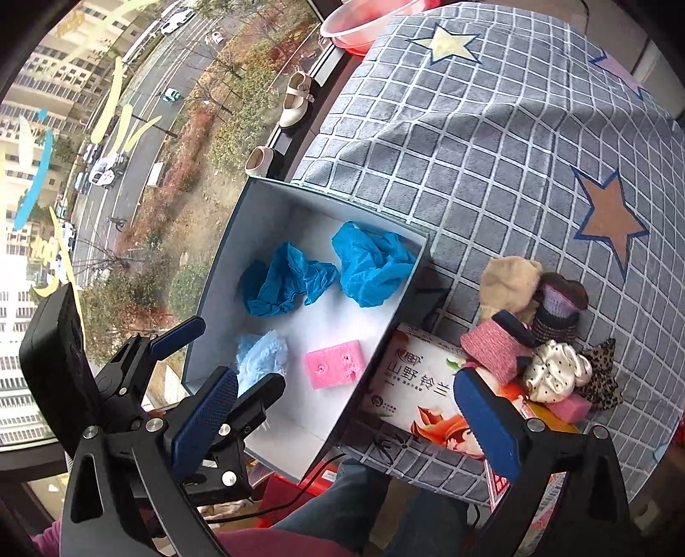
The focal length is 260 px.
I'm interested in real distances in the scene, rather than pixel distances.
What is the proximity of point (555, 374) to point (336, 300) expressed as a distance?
0.848ft

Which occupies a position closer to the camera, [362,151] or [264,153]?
[362,151]

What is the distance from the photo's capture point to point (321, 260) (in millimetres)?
329

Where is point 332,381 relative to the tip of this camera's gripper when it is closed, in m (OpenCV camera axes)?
(-0.017, 0.068, 0.168)

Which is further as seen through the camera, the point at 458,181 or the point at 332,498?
the point at 332,498

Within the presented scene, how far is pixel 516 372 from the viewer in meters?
0.192

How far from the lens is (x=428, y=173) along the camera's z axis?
0.949 feet

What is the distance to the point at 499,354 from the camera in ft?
0.647

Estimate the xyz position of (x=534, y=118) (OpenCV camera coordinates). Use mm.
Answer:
(248, -229, 220)

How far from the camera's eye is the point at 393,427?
0.294 metres

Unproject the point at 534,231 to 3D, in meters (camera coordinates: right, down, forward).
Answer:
(0.220, -0.072, 0.245)

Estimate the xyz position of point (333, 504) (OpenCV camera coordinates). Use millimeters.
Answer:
(-22, 377, 359)

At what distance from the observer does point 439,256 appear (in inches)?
11.22

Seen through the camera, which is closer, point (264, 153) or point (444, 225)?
point (444, 225)

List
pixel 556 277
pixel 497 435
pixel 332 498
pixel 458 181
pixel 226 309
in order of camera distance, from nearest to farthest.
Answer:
pixel 497 435, pixel 556 277, pixel 458 181, pixel 226 309, pixel 332 498

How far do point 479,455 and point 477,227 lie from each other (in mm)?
248

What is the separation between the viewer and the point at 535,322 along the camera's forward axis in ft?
0.740

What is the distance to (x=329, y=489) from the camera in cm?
42.3

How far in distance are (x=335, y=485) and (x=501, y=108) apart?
0.697 meters

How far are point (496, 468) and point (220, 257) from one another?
29.8cm

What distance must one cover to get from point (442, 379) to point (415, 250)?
0.415 feet

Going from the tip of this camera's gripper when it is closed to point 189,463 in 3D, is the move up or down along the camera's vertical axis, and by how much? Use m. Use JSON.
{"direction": "down", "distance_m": 0.019}

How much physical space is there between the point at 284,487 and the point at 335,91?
138.8cm

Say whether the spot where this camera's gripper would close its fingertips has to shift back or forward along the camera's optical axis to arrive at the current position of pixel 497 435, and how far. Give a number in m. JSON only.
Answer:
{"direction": "back", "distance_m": 0.062}

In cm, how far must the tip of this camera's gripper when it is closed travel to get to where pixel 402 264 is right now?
13.6

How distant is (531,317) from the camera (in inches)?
8.95

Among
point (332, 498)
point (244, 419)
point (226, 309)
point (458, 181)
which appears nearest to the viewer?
point (244, 419)
